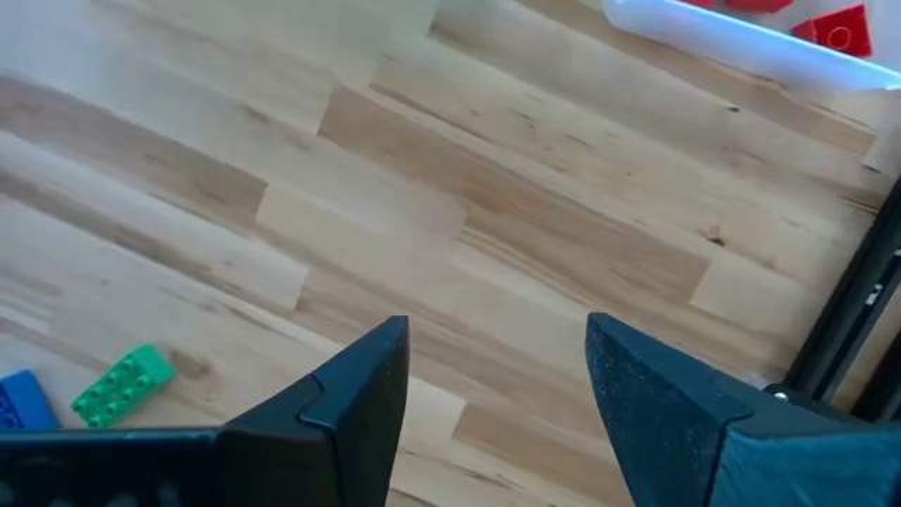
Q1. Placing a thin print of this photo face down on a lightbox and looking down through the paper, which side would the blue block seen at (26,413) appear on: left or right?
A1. Right

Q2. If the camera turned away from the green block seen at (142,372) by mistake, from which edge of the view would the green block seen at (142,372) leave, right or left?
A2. Left

